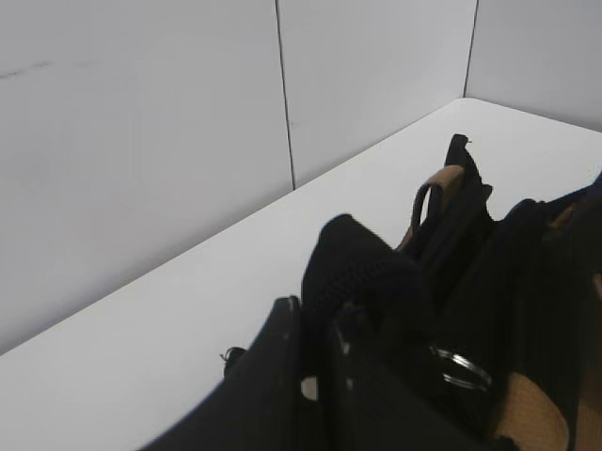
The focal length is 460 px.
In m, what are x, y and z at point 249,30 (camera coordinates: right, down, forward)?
(-0.051, -0.180, 0.465)

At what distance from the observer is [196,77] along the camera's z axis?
1.469 ft

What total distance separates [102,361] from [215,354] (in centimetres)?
9.9

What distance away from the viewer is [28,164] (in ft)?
1.257

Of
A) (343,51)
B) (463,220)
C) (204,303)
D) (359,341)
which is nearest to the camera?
(359,341)

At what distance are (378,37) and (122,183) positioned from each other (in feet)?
1.189

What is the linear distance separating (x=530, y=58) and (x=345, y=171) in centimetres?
32.8

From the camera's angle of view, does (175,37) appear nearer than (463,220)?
No

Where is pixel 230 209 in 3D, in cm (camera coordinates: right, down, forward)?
(-8.3, 0.0, 54.9)

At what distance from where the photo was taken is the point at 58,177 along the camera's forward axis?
0.403 metres

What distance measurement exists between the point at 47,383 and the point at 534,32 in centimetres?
72.6

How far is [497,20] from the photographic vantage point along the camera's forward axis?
691mm

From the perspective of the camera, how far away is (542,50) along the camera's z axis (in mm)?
665

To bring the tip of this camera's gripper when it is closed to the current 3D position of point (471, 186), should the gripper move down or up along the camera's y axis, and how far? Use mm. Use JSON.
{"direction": "up", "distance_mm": 45}

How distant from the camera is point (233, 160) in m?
0.520

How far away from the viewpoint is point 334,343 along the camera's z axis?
93 millimetres

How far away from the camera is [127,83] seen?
408 millimetres

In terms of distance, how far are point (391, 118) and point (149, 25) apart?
38.7cm

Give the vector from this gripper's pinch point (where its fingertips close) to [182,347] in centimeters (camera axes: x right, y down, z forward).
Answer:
(-10.7, 8.9, 28.9)

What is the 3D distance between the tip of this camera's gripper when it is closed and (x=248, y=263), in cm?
37.5

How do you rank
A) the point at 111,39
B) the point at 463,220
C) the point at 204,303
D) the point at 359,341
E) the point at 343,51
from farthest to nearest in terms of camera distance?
the point at 343,51
the point at 204,303
the point at 111,39
the point at 463,220
the point at 359,341

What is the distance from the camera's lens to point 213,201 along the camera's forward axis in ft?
1.730

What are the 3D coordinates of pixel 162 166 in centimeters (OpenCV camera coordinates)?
(-13.9, -4.3, 46.5)

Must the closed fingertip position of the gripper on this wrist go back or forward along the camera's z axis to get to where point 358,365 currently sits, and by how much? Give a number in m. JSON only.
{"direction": "back", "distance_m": 0.036}

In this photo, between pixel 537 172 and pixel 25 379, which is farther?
pixel 537 172

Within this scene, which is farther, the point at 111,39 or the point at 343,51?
the point at 343,51

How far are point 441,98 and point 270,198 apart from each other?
350 millimetres
